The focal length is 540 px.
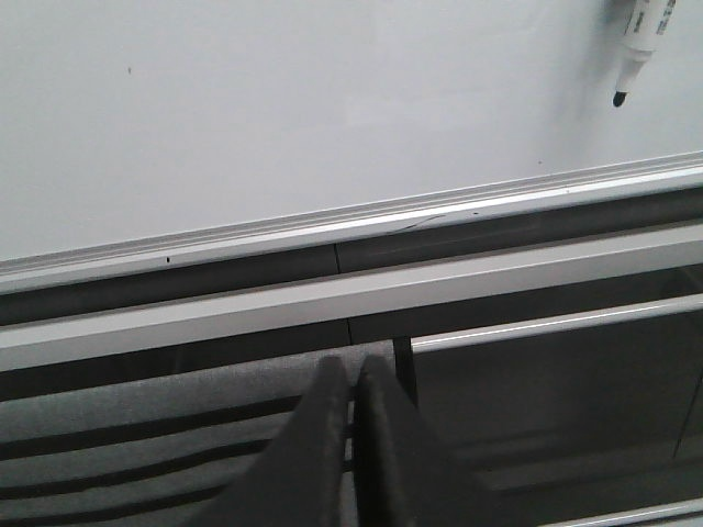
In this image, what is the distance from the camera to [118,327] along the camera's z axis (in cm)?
31.5

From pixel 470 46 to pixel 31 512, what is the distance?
1.445 feet

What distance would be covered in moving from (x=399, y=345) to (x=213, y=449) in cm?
15.4

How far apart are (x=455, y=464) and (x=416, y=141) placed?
208mm

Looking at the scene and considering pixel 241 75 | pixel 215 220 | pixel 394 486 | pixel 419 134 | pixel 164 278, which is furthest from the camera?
pixel 164 278

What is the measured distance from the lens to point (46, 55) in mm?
232

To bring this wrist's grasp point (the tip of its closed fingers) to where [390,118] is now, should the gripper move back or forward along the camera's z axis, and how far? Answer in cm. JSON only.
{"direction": "forward", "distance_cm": 14.2}

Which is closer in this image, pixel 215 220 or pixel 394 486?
pixel 394 486

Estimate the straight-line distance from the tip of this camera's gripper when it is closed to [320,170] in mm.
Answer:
171

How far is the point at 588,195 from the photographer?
287 millimetres

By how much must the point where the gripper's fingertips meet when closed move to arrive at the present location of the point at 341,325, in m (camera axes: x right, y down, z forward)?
(-0.006, 0.019, 0.219)

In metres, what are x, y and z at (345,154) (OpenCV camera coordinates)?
(-0.003, -0.043, 0.268)

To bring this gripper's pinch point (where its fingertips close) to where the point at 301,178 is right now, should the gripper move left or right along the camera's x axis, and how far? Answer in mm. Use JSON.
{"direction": "left", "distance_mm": 25}

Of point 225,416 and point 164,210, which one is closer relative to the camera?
point 164,210

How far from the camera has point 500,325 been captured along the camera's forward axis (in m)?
0.351

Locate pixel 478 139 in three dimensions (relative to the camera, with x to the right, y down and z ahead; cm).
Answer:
(6.2, -5.0, 26.8)

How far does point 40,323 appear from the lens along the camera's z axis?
32.4cm

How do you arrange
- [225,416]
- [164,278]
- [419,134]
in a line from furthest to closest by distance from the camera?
[225,416]
[164,278]
[419,134]

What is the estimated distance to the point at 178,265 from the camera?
299 mm

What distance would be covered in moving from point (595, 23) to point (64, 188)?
10.22 inches

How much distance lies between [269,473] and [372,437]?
18mm

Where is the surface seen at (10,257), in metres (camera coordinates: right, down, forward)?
(-0.180, 0.009, 0.288)

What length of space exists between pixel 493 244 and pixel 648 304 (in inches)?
4.57

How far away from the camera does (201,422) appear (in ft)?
1.203

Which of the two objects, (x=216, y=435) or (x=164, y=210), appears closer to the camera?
(x=164, y=210)

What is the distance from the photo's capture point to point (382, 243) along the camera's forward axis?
0.992 feet

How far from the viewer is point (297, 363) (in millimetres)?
350
